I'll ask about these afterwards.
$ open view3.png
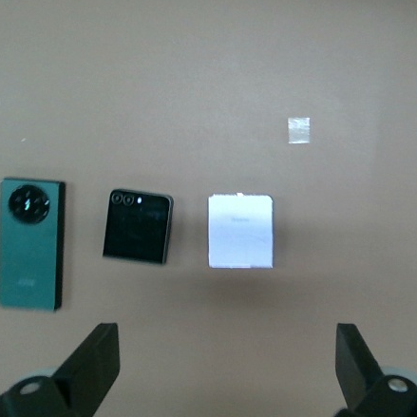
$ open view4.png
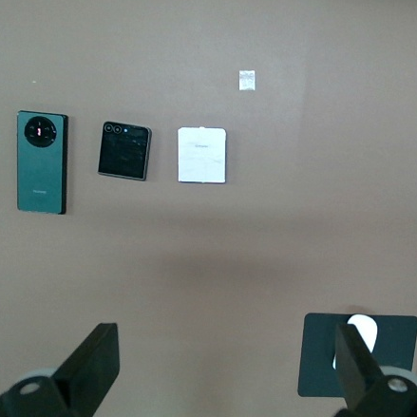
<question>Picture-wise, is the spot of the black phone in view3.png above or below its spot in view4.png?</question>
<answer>below</answer>
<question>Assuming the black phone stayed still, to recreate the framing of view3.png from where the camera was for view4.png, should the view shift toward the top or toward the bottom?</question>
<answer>toward the top</answer>
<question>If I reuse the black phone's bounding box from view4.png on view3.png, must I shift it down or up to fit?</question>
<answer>down</answer>
